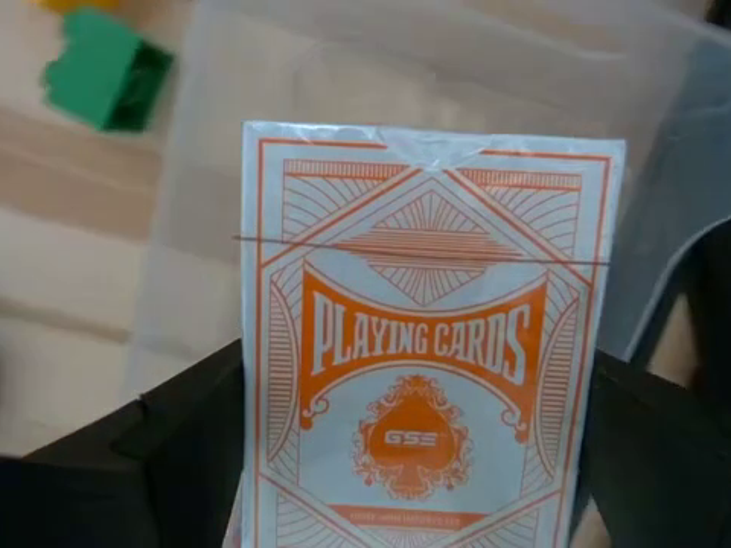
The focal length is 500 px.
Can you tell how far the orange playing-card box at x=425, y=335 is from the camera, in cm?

The orange playing-card box at x=425, y=335 sits about 8.9cm away.

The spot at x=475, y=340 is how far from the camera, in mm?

Its depth is about 89mm.

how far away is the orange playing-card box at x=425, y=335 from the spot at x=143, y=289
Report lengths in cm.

That's roughly 14.7cm.

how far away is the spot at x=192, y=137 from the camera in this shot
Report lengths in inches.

Estimated at 7.2in.

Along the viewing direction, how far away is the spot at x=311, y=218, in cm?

The camera is 8.5cm from the spot at x=311, y=218.

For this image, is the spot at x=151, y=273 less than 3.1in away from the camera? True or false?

False

